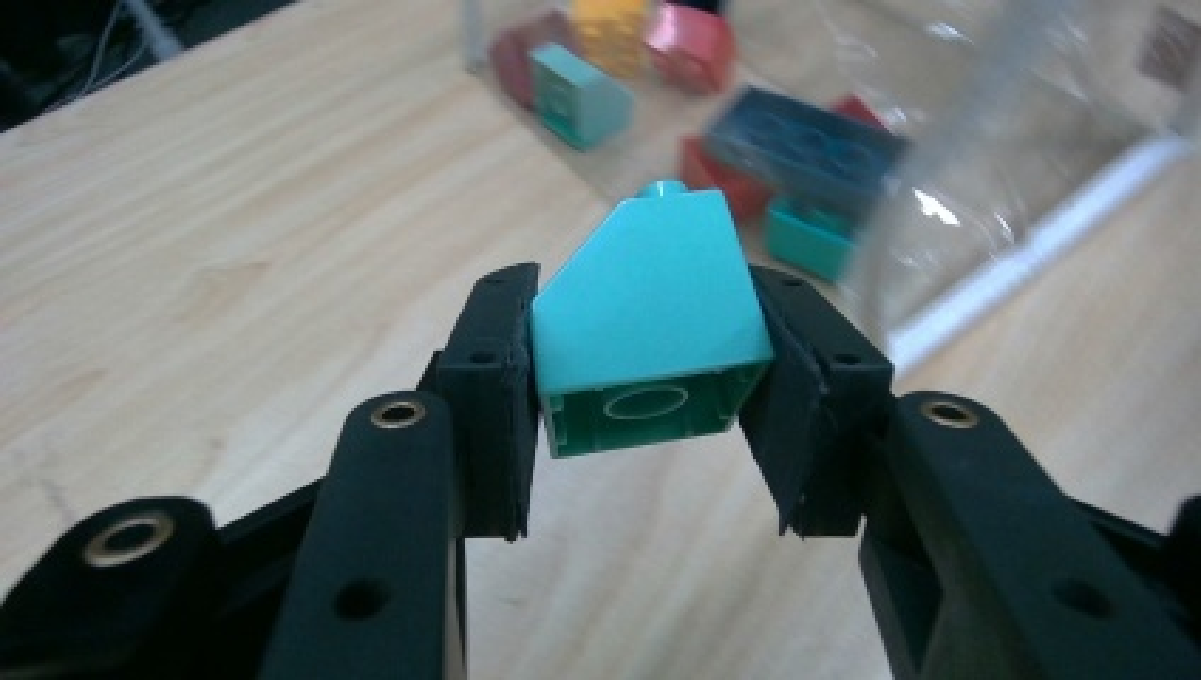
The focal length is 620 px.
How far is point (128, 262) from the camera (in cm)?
24.9
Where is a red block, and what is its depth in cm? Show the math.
Location: (689, 35)
Edges: (646, 37), (731, 59)
Apparent size = sqrt((731 - 646)^2 + (59 - 37)^2) = 88 px
True size: about 3.8 cm
Depth = focal length * true size / apparent size = 620 * 3.8 / 88 = 26.8 cm
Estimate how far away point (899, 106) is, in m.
0.270
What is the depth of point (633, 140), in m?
0.267
